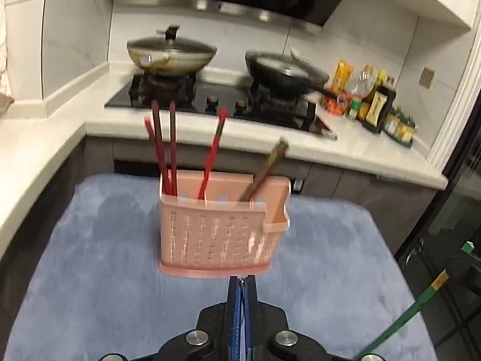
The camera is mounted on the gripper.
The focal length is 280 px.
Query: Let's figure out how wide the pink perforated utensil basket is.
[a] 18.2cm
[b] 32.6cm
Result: [a]
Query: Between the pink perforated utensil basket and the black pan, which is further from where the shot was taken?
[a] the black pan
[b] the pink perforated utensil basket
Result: [a]
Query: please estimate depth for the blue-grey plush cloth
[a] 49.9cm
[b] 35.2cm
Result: [b]
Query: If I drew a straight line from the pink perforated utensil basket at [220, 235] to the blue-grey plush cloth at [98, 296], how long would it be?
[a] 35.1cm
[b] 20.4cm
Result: [b]
